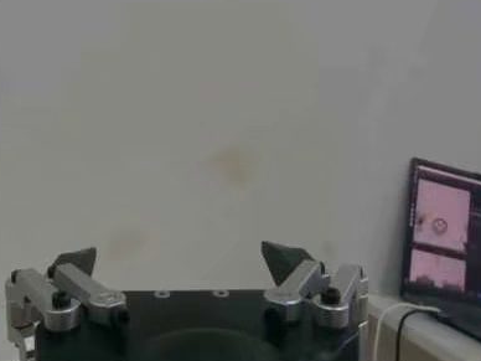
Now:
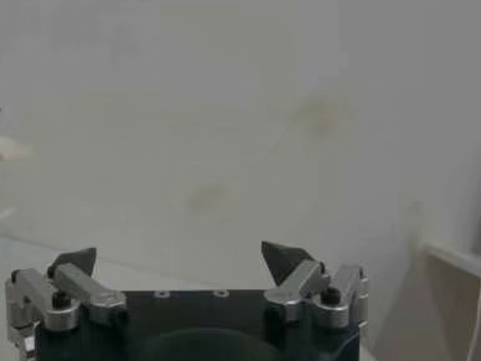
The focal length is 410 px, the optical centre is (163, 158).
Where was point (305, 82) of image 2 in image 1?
[220, 131]
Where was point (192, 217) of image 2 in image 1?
[112, 264]
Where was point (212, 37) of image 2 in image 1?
[130, 88]
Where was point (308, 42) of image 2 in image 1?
[222, 93]
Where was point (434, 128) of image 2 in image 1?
[341, 174]
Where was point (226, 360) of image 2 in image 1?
on the gripper
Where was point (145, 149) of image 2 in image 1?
[64, 196]
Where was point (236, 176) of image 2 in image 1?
[154, 222]
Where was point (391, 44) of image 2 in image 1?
[299, 95]
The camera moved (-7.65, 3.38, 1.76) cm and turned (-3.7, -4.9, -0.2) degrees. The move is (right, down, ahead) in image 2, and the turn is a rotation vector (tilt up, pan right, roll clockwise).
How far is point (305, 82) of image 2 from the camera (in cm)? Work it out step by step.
Same point in image 1: (220, 131)
Lens distortion: small
Without the rotation = (220, 131) rotated by (3.7, 4.9, 0.2) degrees = (257, 104)
Disparity in x = 257 - 305 = -48 px
Pixels from centre = 257 - 163 = 94 px
Depth = (focal length * move right - pixels from centre * move ahead) / disparity = (410 * (-7.65) - 94 * 1.76) / (-48) = (-3136.5 - 165.44) / (-48) = -3301.94 / (-48) = 68.8 cm
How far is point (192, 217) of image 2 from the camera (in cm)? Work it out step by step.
Same point in image 1: (112, 264)
Lens distortion: small
Without the rotation = (112, 264) rotated by (3.7, 4.9, 0.2) degrees = (147, 235)
Disparity in x = 147 - 192 = -45 px
Pixels from centre = 147 - 163 = -16 px
Depth = (focal length * move right - pixels from centre * move ahead) / disparity = (410 * (-7.65) - (-16) * 1.76) / (-45) = (-3136.5 - (-28.16)) / (-45) = -3108.34 / (-45) = 69.1 cm
